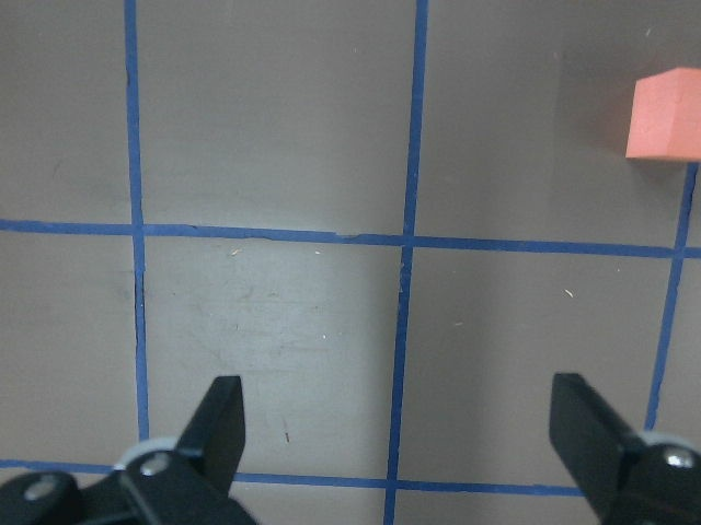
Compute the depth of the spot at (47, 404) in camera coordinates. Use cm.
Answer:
48.7 centimetres.
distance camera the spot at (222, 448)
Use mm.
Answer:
122 millimetres.
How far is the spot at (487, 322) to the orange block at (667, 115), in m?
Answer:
0.217 metres.
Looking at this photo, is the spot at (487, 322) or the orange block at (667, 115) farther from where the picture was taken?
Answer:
The spot at (487, 322).
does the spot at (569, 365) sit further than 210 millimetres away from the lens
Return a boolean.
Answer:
True
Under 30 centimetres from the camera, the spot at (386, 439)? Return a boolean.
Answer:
False
